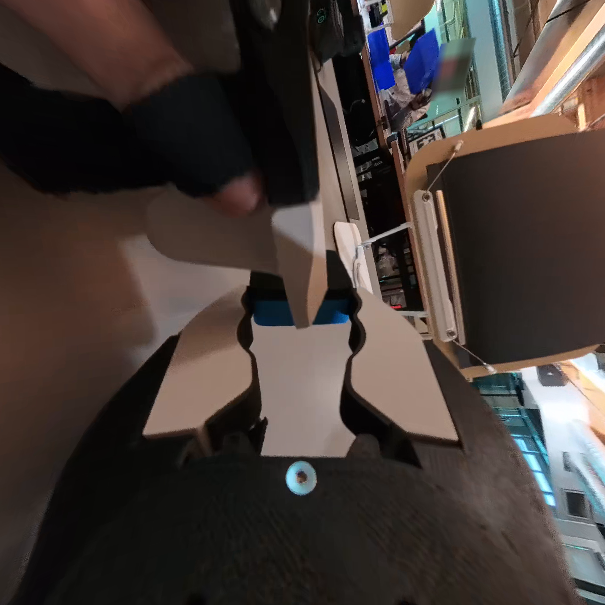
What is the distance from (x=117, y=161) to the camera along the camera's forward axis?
7.2 centimetres

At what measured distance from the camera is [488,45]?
4984 mm

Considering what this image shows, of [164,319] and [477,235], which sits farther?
[477,235]

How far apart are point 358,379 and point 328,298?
0.051m

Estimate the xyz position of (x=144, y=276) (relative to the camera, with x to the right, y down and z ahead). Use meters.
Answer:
(-0.085, -0.014, 0.137)

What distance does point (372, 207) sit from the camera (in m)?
2.142

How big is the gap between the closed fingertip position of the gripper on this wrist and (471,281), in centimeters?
31.1

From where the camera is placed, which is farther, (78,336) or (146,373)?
(78,336)

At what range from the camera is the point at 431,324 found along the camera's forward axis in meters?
0.373

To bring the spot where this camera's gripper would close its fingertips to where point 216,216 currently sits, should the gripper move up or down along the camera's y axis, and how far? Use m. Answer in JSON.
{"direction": "up", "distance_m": 0.021}

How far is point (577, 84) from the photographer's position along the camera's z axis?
3.194 meters

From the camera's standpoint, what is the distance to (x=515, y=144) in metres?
0.331

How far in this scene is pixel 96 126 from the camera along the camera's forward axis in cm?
6.8

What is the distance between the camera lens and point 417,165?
13.84 inches

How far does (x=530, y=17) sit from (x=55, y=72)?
7901 millimetres

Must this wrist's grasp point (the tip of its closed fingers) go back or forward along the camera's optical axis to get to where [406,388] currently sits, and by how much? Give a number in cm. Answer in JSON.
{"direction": "back", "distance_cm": 7.1}

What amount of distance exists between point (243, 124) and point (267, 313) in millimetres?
77

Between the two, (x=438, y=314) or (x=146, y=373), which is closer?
(x=146, y=373)

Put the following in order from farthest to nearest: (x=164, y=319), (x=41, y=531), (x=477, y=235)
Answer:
(x=477, y=235), (x=164, y=319), (x=41, y=531)

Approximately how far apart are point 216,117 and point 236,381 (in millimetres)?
69

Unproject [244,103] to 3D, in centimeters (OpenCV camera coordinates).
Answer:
(-1.4, -4.9, 6.3)

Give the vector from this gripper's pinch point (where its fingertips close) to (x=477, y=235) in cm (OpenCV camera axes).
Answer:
(23.7, -8.3, 19.8)

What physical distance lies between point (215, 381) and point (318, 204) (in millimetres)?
60

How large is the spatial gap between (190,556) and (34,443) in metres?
0.095

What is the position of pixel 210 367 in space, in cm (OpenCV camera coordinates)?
(-2.9, 2.0, 7.9)

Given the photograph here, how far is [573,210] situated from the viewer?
34.1 cm

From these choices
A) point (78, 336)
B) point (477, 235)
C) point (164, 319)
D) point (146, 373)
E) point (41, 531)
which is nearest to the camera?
point (41, 531)
